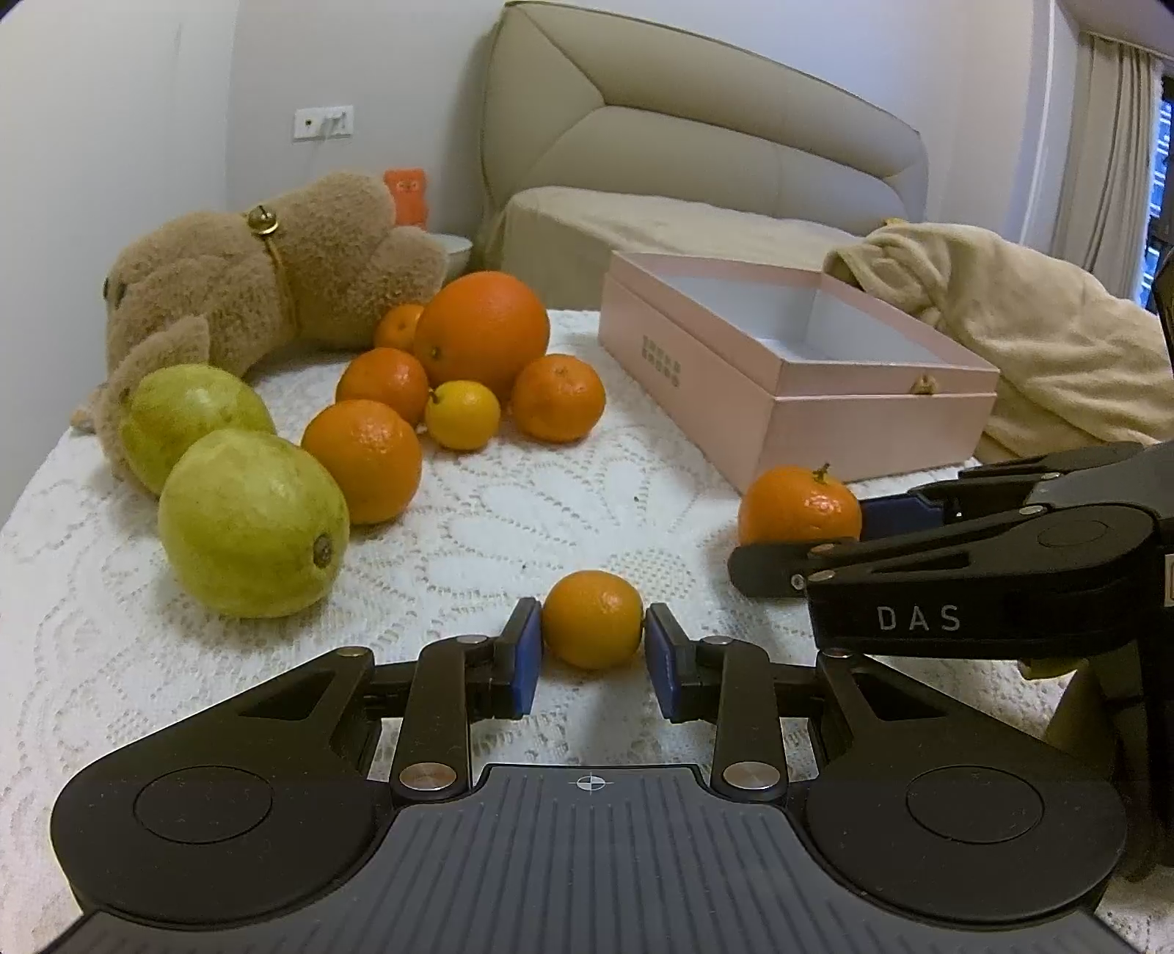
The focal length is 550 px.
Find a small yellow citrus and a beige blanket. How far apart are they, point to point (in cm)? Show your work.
Small yellow citrus: pixel (463, 415), depth ≈ 23.4 cm
Beige blanket: pixel (1028, 331), depth ≈ 30.0 cm
Gap across the image ≈ 39.4 cm
Depth gap = 30.0 - 23.4 = 6.6 cm
Total distance = √(gap across the image² + depth gap²) = √(39.4² + 6.6²) = 39.9 cm
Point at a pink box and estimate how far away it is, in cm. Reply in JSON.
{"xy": [793, 382], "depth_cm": 21.7}
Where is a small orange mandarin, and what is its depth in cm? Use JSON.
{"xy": [593, 618], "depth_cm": 14.0}
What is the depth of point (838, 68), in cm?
144.9
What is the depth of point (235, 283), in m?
0.226
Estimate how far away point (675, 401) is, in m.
0.293
